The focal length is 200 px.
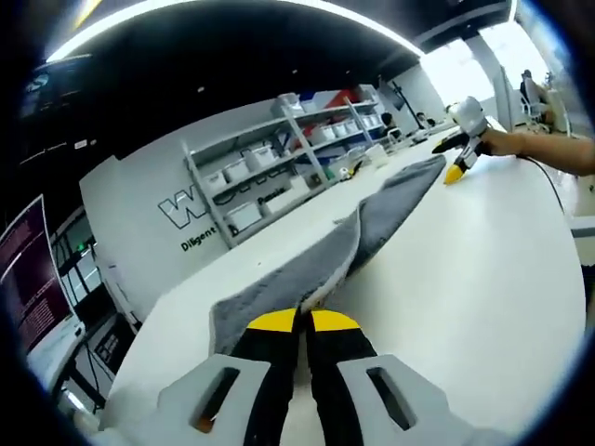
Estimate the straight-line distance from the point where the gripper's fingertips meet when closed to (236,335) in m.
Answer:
0.148

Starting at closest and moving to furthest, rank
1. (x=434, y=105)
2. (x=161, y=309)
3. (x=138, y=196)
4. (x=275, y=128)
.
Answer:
(x=161, y=309)
(x=138, y=196)
(x=275, y=128)
(x=434, y=105)

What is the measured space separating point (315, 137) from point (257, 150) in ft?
4.078

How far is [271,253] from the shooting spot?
0.539 metres

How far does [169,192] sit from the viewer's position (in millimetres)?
2238

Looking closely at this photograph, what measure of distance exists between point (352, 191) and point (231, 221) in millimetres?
1854

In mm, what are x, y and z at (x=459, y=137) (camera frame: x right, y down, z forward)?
(360, -190, 310)

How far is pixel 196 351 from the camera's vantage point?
0.214m

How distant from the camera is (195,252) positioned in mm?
2356

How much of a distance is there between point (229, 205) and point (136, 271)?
1629 mm

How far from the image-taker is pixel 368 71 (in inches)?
143.33

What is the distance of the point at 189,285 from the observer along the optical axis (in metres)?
0.682

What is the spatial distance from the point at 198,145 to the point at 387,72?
17.102 feet

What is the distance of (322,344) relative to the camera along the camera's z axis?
0.243 feet

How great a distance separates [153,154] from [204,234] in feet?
4.688

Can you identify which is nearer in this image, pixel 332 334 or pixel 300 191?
pixel 332 334

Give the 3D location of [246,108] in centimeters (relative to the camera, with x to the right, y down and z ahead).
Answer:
(-94.6, -197.0, 293.7)

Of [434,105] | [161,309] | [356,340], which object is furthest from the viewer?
[434,105]

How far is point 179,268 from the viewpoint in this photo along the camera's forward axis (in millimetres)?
2202

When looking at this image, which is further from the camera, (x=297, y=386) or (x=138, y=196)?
(x=138, y=196)

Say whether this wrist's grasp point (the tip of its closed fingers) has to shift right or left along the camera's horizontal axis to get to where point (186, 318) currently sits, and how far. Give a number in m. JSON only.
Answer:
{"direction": "left", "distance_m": 0.262}

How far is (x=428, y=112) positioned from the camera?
169.03 inches

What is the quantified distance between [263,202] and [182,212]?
120.2 cm

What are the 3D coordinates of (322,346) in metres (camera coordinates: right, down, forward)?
(0.009, 0.053, 0.073)

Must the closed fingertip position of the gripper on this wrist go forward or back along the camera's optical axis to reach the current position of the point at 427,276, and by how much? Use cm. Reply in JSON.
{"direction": "forward", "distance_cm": 2.9}

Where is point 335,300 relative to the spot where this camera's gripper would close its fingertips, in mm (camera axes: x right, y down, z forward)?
(39, 35, 76)
